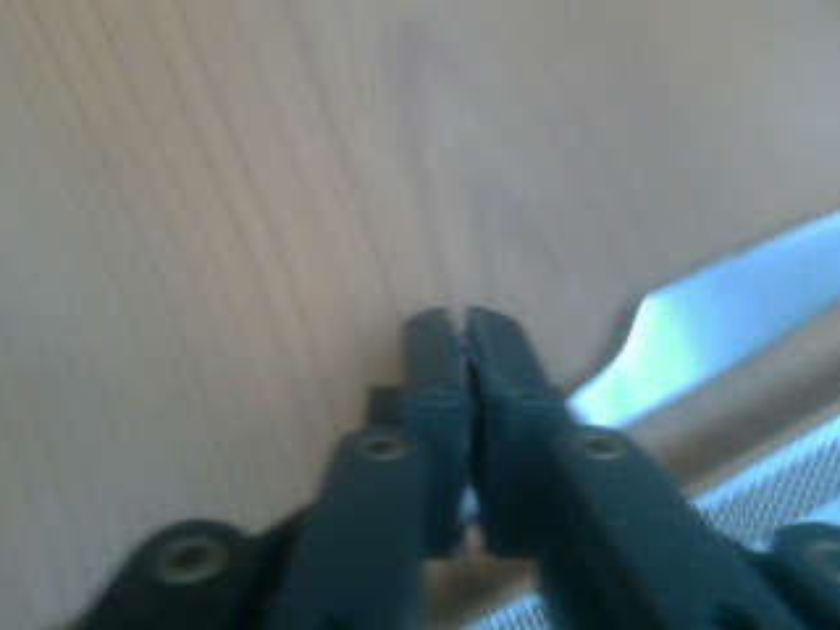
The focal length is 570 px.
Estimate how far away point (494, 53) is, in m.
0.140
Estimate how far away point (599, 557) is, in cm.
5.4
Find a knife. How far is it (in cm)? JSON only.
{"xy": [710, 321], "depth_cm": 12.6}
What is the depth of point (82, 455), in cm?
12.3
